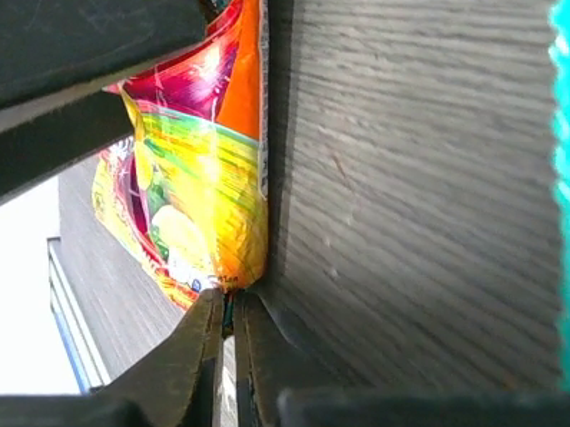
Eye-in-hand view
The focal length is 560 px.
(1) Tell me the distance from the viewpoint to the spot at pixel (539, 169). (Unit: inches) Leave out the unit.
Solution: 3.1
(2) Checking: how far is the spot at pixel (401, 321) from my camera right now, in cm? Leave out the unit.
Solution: 10.5
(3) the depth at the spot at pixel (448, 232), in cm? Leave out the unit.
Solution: 9.4
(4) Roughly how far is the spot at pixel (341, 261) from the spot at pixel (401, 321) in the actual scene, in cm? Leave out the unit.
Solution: 2.0
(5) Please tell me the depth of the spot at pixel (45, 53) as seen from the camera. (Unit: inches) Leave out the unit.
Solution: 3.7
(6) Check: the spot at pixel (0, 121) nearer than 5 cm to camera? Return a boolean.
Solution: false
